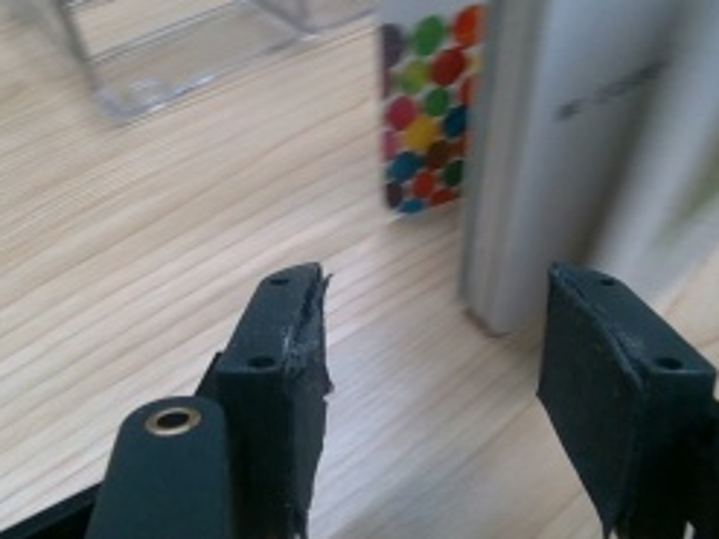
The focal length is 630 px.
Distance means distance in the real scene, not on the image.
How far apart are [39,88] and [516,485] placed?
0.216 m

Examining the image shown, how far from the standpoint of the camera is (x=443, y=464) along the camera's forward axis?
131mm

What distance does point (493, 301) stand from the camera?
0.472ft

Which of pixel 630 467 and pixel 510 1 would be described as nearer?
pixel 630 467

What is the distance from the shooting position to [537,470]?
129mm

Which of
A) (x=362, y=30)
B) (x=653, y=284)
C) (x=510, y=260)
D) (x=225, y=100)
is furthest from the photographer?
(x=362, y=30)

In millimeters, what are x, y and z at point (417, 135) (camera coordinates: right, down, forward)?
(15, -35, 167)

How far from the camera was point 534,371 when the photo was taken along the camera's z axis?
146 mm

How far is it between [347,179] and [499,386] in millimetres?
82

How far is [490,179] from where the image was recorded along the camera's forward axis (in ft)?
0.408

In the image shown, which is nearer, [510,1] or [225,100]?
[510,1]

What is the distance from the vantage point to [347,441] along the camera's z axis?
0.136 m

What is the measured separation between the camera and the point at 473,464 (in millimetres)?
131

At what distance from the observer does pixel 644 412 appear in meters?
0.066

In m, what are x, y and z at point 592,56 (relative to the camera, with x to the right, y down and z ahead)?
(0.039, -0.036, 0.106)

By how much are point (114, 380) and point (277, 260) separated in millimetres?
51

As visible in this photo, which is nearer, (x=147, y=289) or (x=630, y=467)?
(x=630, y=467)

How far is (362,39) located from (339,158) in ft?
0.243

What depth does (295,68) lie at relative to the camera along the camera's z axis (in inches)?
9.31

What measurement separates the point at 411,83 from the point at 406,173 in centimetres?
2.6

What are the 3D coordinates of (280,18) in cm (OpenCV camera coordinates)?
(-3.1, -9.8, 24.7)

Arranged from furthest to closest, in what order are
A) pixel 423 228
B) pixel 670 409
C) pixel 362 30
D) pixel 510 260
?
pixel 362 30
pixel 423 228
pixel 510 260
pixel 670 409
